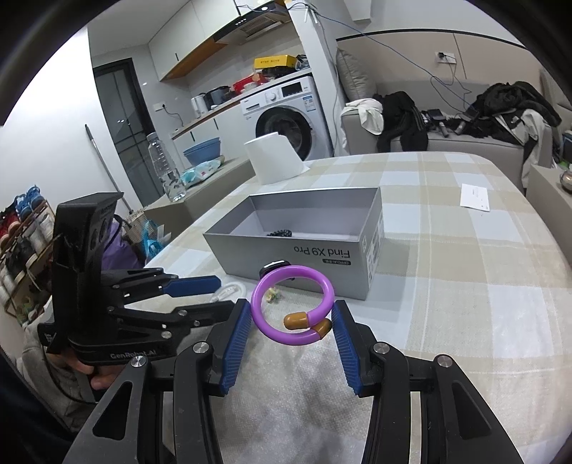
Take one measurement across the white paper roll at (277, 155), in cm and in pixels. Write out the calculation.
True size ~ 11.5 cm
Endpoints: (252, 166), (294, 149)
Size in pixels = sqrt((294 - 252)**2 + (166 - 149)**2) = 45 px
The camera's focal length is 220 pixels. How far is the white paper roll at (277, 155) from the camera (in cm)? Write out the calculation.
Distance = focal length * true size / size in pixels = 220 * 11.5 / 45 = 56.2 cm
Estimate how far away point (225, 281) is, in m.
0.265
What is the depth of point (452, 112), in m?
1.036
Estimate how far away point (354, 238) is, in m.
0.258
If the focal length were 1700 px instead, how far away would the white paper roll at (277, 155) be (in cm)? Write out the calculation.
Distance = focal length * true size / size in pixels = 1700 * 11.5 / 45 = 434.4 cm
